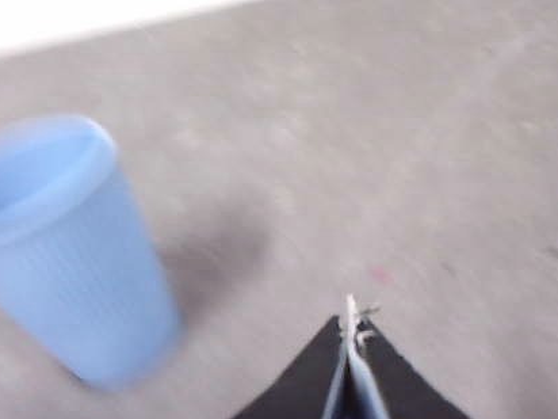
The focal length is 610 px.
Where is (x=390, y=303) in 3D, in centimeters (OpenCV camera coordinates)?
(5.2, 4.4, 28.1)

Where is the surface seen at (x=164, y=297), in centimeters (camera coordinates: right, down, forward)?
(-5.7, 4.4, 31.5)

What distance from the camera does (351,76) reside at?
469 mm

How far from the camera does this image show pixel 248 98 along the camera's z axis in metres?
0.488

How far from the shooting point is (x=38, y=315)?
275mm

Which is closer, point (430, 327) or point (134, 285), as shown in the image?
point (430, 327)

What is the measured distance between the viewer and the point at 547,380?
0.744 ft

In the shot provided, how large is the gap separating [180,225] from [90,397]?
0.118 meters

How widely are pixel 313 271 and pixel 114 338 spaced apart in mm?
99

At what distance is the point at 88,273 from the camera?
0.885 feet

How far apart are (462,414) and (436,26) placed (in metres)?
0.470

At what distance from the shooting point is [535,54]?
1.372 feet

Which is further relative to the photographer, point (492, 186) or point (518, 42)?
point (518, 42)

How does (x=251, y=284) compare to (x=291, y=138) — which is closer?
(x=251, y=284)

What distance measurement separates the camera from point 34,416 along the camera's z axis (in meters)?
0.292

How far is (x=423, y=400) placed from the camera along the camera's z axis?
8.1 centimetres

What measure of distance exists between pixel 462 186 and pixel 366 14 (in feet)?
0.935

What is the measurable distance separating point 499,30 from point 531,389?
1.063ft

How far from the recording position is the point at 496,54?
434 mm

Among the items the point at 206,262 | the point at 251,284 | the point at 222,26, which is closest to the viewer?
the point at 251,284

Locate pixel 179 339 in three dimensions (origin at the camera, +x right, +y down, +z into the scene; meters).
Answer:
(-0.048, 0.063, 0.304)

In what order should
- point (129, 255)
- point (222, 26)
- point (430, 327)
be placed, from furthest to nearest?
point (222, 26) > point (129, 255) > point (430, 327)

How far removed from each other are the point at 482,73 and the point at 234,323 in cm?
25.2
